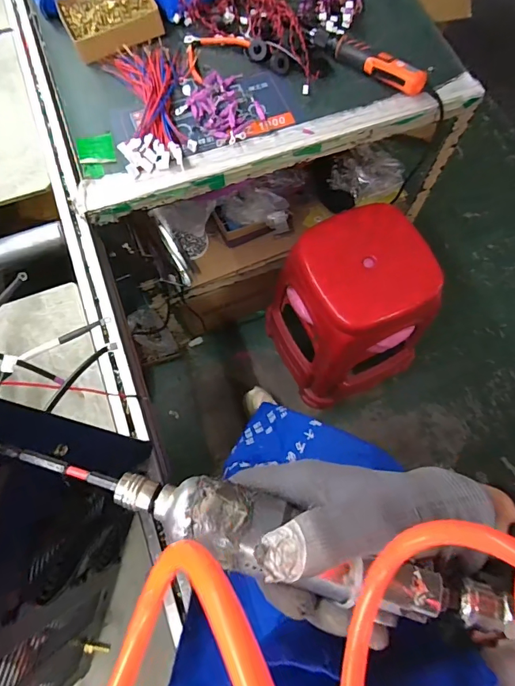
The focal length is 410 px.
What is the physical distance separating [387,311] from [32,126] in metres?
0.817

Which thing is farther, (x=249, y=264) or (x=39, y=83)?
(x=249, y=264)

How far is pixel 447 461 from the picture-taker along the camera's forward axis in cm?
127.9

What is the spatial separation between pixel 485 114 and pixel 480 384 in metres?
1.356

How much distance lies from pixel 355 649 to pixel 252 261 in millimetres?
1012

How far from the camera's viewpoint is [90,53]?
764 millimetres

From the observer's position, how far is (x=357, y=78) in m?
0.768

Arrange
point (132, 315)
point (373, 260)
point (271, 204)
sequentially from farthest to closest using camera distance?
point (132, 315)
point (271, 204)
point (373, 260)

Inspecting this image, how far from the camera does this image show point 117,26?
2.499 ft

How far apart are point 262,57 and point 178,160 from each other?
28.4 centimetres

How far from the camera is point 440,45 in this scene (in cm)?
79.9

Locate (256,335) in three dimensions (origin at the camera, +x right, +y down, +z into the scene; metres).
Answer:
(-0.002, -0.026, 1.370)

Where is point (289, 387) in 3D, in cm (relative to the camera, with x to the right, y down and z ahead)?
(10.6, 14.4, 134.6)

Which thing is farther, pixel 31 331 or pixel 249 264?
pixel 249 264

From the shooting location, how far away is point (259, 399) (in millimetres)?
1196

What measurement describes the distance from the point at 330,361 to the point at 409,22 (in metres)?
0.752

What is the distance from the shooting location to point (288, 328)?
1.152 meters

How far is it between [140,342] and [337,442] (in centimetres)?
90.6

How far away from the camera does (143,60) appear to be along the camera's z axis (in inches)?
30.34

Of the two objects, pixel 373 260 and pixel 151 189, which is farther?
pixel 373 260

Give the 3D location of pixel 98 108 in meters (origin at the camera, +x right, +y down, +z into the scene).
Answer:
(-0.290, -0.428, 0.749)

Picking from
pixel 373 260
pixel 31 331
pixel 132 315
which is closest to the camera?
pixel 31 331

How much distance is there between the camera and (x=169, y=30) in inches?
31.75
